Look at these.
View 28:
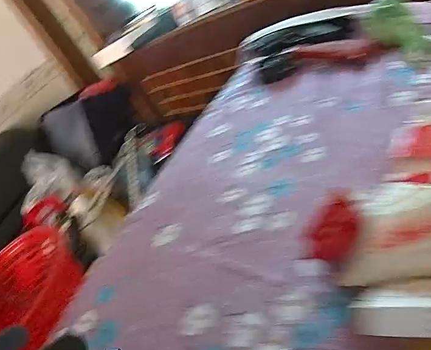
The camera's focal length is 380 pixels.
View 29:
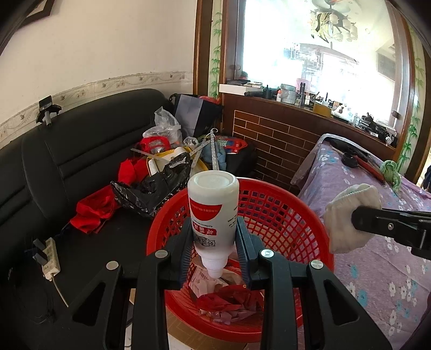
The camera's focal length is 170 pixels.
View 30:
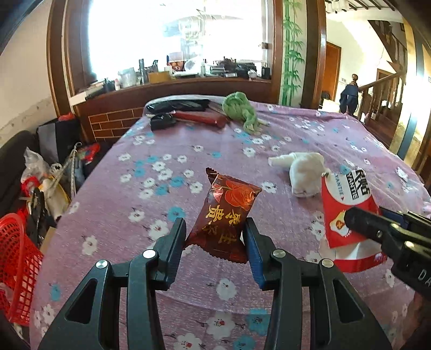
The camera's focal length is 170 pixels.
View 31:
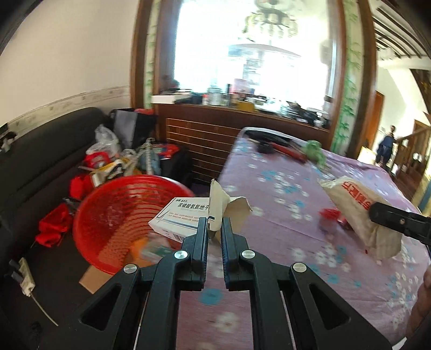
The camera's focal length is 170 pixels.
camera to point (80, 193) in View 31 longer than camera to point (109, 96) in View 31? nope
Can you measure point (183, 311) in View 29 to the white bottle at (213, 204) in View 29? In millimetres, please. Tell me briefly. I get 91 mm.
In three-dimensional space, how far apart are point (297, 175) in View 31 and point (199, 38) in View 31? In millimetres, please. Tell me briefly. approx 1204 mm
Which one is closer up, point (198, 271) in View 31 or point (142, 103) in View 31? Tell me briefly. That's point (198, 271) in View 31.
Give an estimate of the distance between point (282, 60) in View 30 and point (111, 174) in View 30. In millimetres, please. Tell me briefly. About 832 mm, straight-line.
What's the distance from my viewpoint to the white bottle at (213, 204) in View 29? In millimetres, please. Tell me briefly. I'd say 86 mm.
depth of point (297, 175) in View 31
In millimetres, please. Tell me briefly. The depth is 449 mm.
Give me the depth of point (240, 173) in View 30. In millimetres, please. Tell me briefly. Around 249 mm.
